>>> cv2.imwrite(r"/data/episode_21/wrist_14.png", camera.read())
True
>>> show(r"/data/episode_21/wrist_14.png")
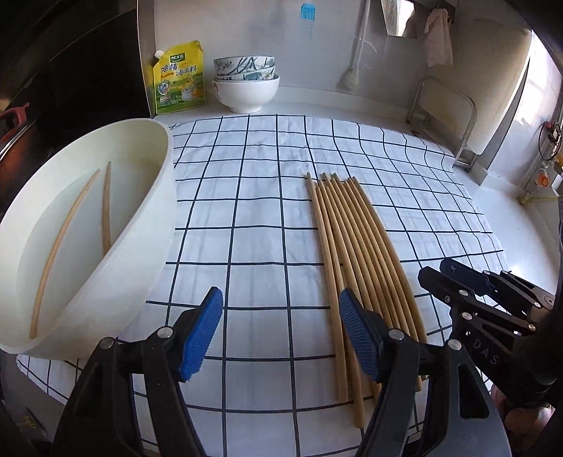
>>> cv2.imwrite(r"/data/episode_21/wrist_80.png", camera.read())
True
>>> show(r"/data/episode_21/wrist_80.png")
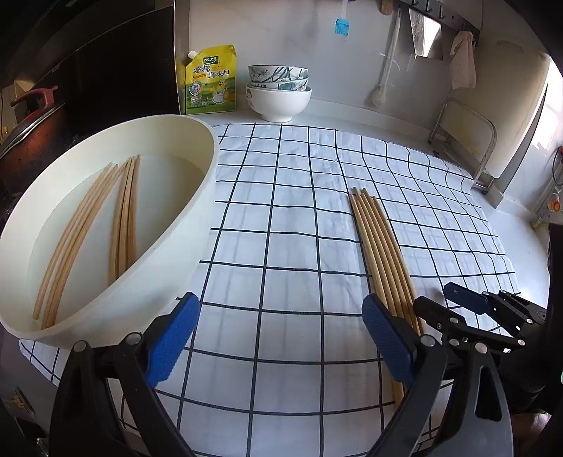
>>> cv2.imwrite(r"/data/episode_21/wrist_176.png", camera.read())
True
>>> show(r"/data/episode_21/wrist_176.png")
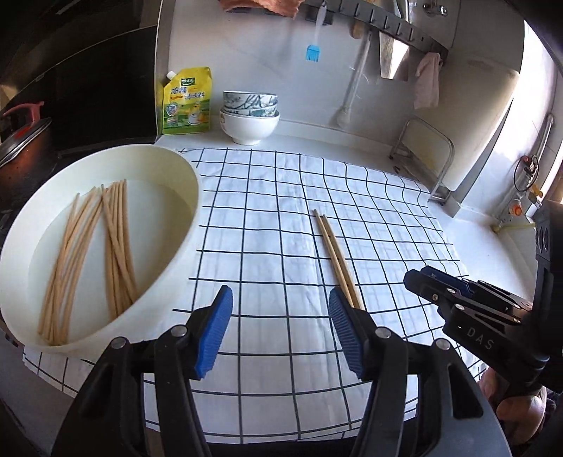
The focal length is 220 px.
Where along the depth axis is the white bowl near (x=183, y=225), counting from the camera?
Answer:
22.9 centimeters
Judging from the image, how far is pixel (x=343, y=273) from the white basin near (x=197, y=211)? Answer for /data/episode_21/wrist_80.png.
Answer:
13.0 centimeters
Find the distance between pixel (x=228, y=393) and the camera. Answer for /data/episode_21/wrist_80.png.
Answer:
11.1 centimeters
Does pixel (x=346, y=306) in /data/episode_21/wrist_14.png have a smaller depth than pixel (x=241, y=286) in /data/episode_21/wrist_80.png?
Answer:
yes
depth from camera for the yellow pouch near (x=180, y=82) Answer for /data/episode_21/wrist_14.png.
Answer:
35.8 centimeters
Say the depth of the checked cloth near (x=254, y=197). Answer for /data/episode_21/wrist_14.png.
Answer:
22.5 centimeters
